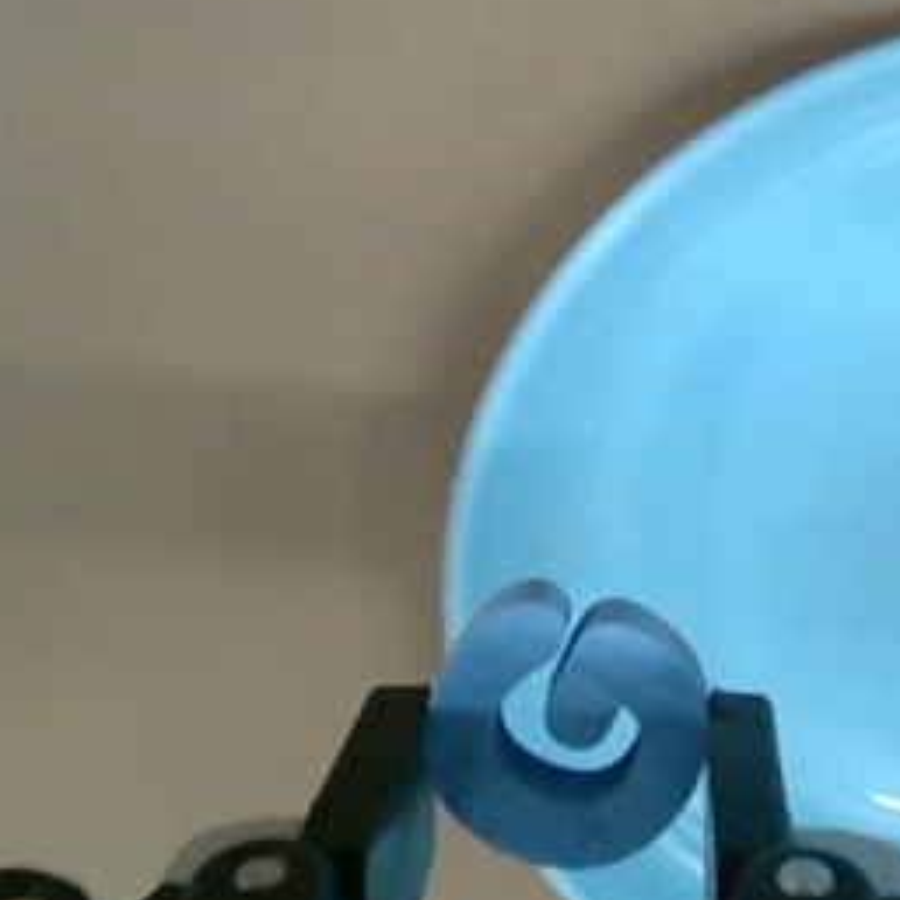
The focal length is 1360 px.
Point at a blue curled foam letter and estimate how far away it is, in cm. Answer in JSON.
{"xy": [537, 807], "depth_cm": 14.8}
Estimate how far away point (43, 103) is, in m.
0.225
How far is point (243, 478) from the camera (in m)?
0.245
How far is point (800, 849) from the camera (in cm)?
12.1
